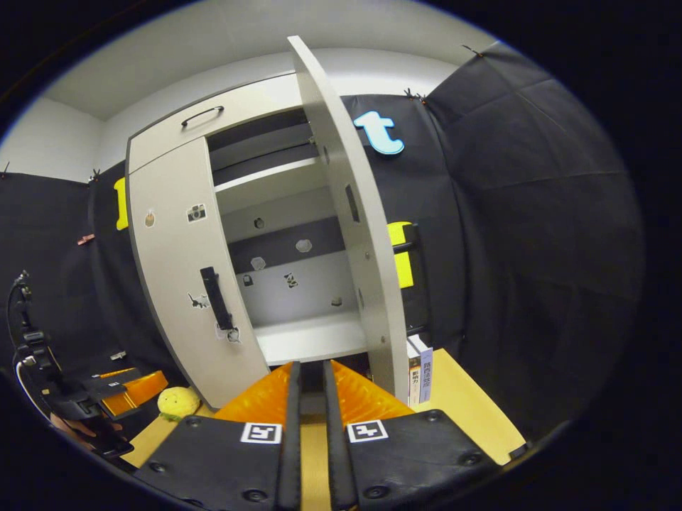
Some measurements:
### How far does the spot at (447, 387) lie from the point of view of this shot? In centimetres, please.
51.9 centimeters

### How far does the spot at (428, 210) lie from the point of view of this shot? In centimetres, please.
81.4 centimeters

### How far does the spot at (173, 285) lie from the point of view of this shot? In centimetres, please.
37.3 centimeters

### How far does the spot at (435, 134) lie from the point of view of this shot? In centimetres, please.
80.1 centimeters

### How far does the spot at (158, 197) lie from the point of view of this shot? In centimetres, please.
34.7 centimeters

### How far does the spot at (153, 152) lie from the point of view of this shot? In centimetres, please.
32.7 centimeters

